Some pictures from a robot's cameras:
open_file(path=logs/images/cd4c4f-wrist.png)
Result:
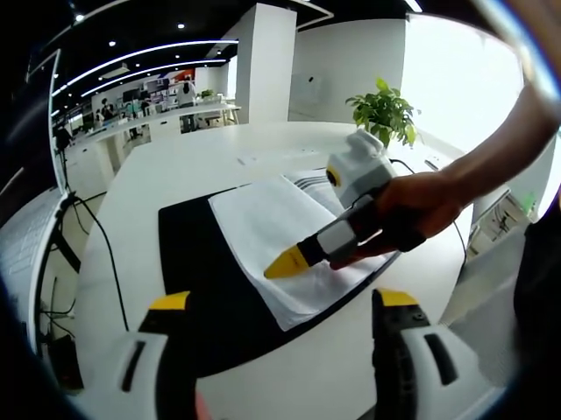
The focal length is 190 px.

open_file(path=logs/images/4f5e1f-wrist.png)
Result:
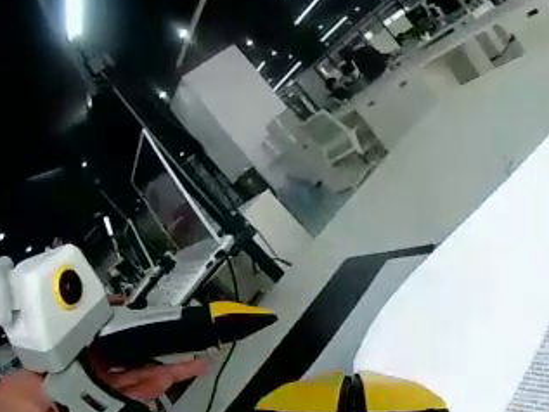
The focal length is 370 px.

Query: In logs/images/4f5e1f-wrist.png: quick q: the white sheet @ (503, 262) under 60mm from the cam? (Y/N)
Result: N
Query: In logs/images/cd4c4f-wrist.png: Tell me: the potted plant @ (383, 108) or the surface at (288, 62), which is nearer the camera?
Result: the potted plant @ (383, 108)
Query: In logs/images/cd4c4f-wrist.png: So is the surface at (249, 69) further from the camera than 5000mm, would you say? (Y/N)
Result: N
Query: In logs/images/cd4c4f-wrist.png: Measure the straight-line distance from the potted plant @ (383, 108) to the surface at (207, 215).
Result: 887mm
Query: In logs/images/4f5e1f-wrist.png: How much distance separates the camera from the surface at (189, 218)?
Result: 672mm
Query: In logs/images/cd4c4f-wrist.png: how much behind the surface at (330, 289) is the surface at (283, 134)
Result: 615mm
